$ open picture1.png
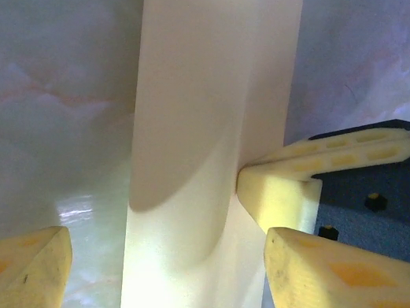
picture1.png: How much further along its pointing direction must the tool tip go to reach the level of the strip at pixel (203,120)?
0.034 m
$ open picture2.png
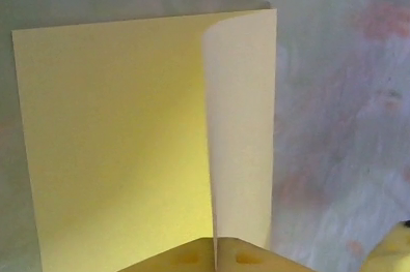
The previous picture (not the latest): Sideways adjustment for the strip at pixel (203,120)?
right by 0.013 m
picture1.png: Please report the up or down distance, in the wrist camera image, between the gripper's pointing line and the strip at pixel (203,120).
up by 0.018 m
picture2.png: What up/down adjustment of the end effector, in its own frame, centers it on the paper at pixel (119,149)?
up by 0.010 m
